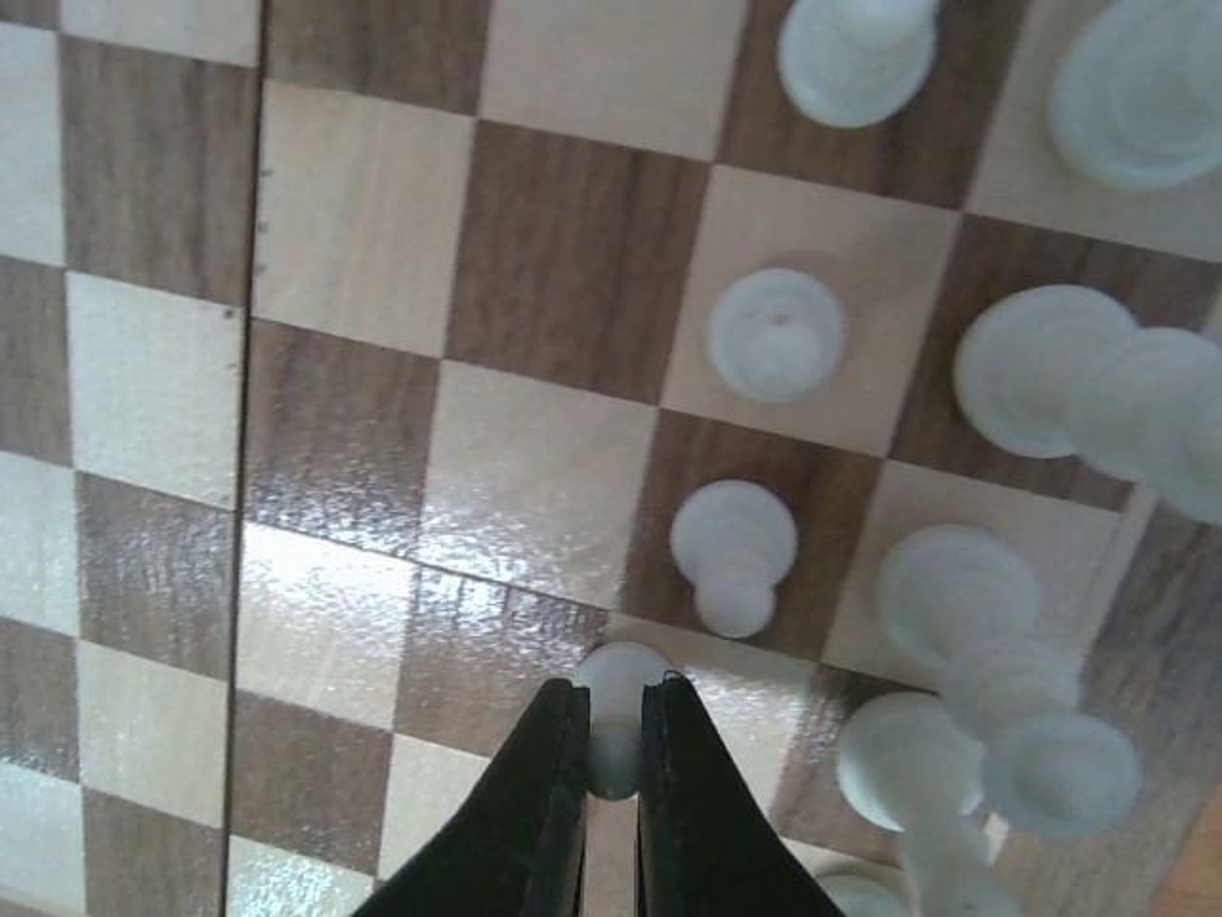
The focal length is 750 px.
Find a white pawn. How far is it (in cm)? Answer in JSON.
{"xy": [854, 62], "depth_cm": 7.2}
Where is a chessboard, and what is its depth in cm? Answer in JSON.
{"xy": [367, 409], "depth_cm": 10.4}
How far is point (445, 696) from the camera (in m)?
0.12
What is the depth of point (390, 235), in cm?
9.7
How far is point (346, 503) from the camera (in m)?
0.11
